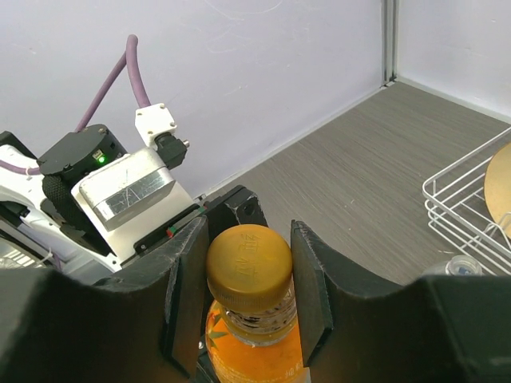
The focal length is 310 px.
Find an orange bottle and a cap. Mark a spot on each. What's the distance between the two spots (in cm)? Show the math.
Orange bottle: pixel (252, 335), depth ≈ 15.0 cm
Cap: pixel (249, 263), depth ≈ 13.0 cm
Gap in the image plane ≈ 4.0 cm
Depth gap = 15.0 - 13.0 = 2.0 cm
Straight-line distance = sqrt(gap in the image plane^2 + depth gap^2) = sqrt(4.0^2 + 2.0^2) = 4.5 cm
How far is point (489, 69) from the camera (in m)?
0.66
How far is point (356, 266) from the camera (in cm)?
9.1
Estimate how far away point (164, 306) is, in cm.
7.5
